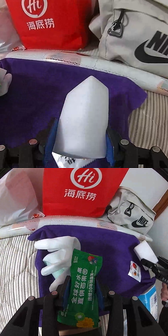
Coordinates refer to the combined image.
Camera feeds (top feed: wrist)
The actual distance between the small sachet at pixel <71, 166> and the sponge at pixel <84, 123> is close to 8.4 centimetres.
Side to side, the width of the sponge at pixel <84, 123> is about 5.1 centimetres.
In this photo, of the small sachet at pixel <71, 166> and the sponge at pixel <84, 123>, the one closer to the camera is the sponge.
